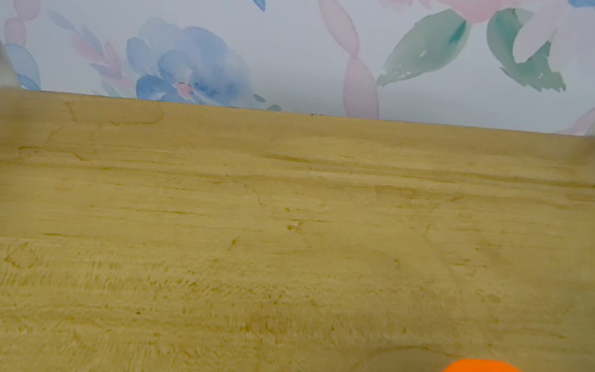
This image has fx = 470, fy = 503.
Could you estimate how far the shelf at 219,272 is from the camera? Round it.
Depth: 16 centimetres.
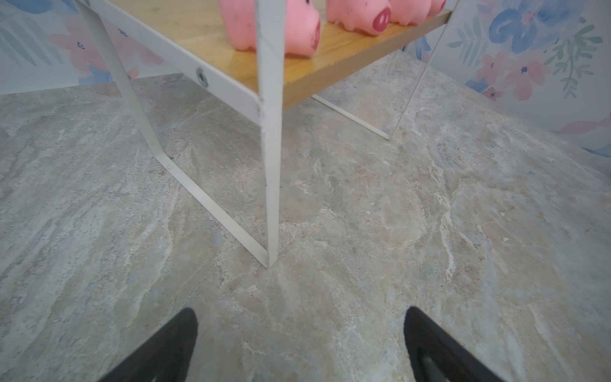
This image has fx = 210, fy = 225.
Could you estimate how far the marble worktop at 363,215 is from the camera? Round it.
Depth: 26 centimetres.
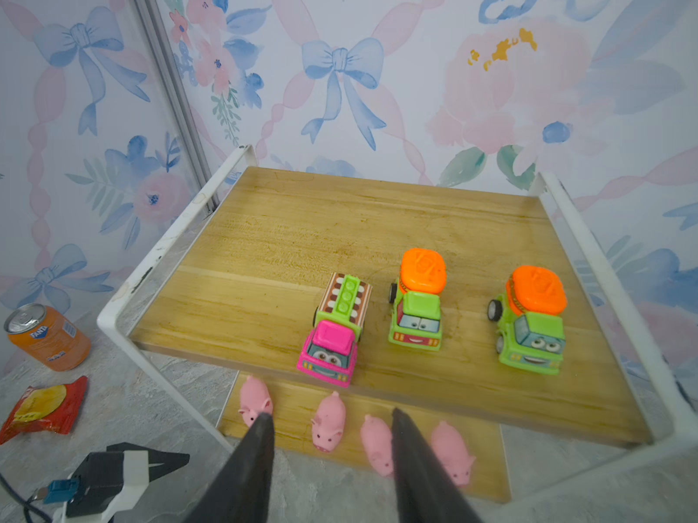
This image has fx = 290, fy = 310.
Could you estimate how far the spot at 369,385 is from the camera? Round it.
Depth: 16 centimetres.
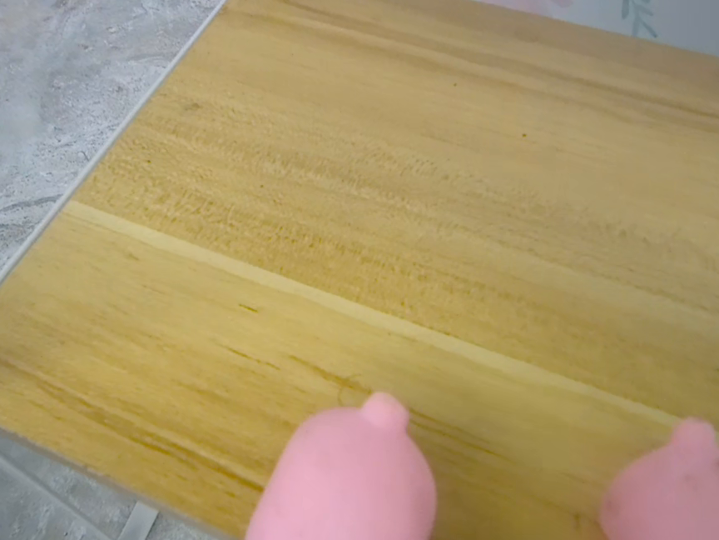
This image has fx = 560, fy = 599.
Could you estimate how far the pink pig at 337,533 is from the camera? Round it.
Depth: 8 centimetres.
